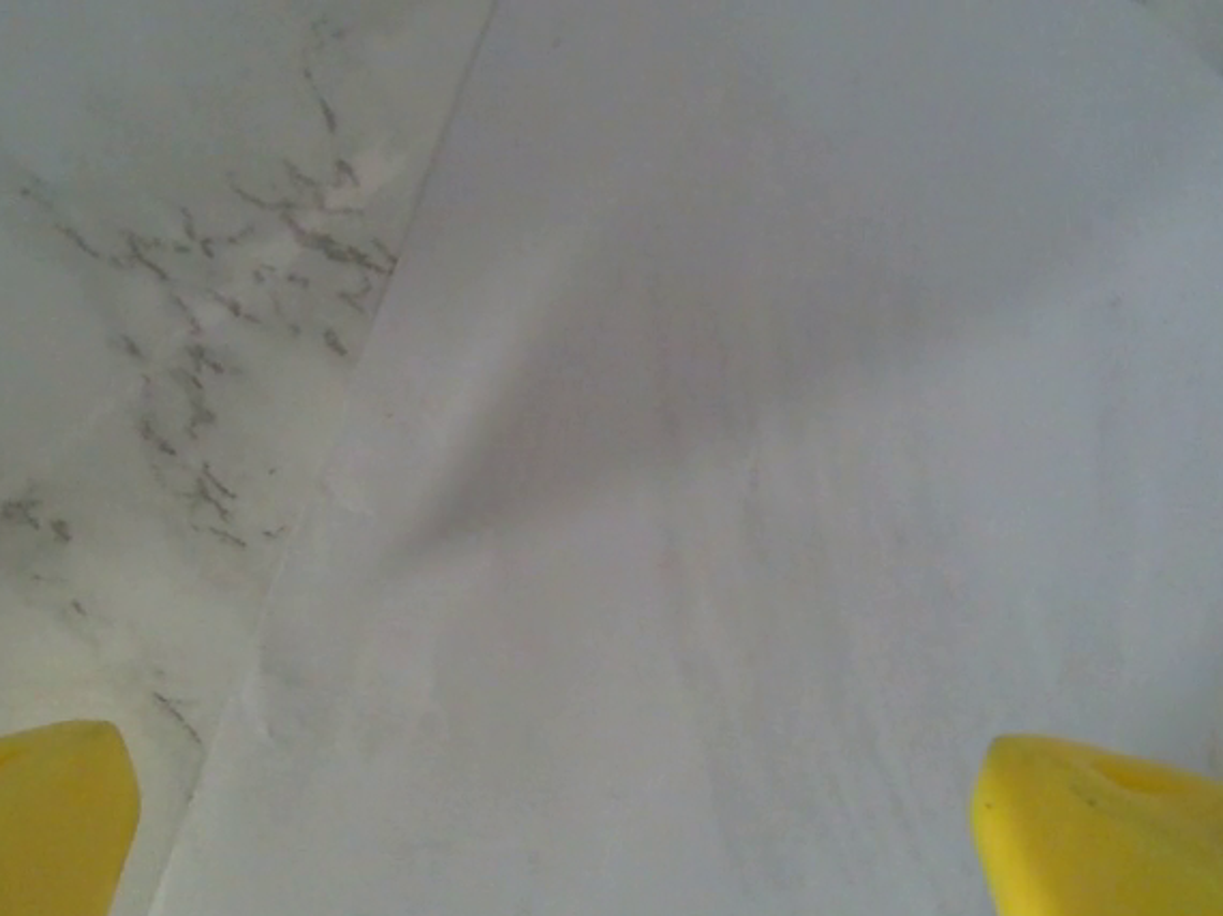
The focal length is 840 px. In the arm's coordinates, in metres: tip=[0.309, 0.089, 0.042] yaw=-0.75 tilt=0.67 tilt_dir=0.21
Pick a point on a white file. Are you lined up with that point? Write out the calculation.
White file: at (764, 494)
Spot straight below the gripper: (462, 711)
Gap right in the image ≈ 0.055 m
Gap up in the image ≈ 0.033 m
Image right, in the arm's axes = (cos(yaw), sin(yaw)) = (cos(-0.75), sin(-0.75)) = (0.732, -0.682)
Image up, in the arm's axes = (-sin(yaw), cos(yaw)) = (0.682, 0.732)
Move = gap right * image right + gap up * image up = 0.055 * (0.732, -0.682) + 0.033 * (0.682, 0.732) = (0.063, -0.013) m
Goal = tip + move = (0.309, 0.089) + (0.063, -0.013) = (0.372, 0.076) m
Length of the move = sqrt(0.063^2 + (-0.013)^2) = 0.064 m
Lined up (within 0.02 m)? 0.064 >= 0.02, so no
